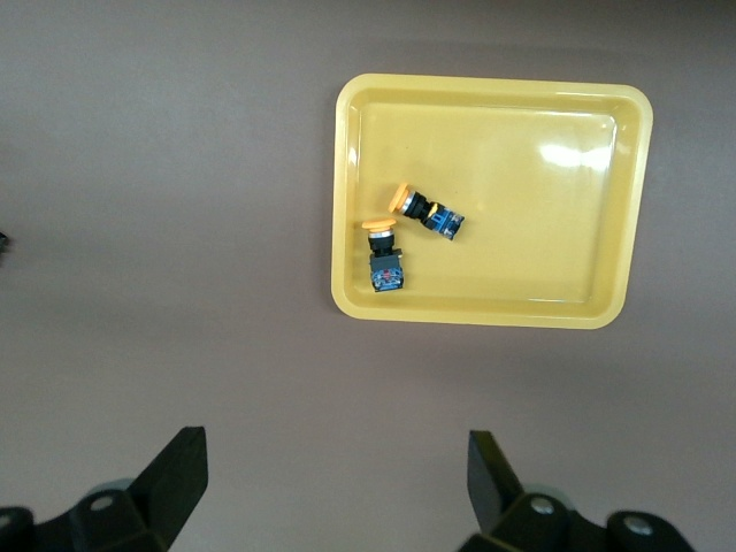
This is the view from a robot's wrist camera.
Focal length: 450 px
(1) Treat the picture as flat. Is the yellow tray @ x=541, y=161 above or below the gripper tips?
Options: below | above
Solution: above
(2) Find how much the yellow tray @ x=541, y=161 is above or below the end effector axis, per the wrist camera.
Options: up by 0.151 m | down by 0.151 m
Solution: up by 0.151 m
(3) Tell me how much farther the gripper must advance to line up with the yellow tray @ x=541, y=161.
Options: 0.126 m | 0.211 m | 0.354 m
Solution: 0.354 m
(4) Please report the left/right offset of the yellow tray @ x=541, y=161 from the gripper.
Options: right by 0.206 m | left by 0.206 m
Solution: right by 0.206 m
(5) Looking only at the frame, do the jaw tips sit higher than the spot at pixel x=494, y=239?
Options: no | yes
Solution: no
